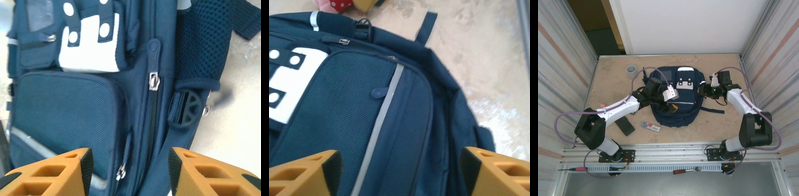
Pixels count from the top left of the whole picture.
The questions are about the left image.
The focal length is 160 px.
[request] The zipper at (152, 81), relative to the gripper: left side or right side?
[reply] right
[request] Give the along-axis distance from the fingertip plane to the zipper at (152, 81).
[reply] 2.6 inches
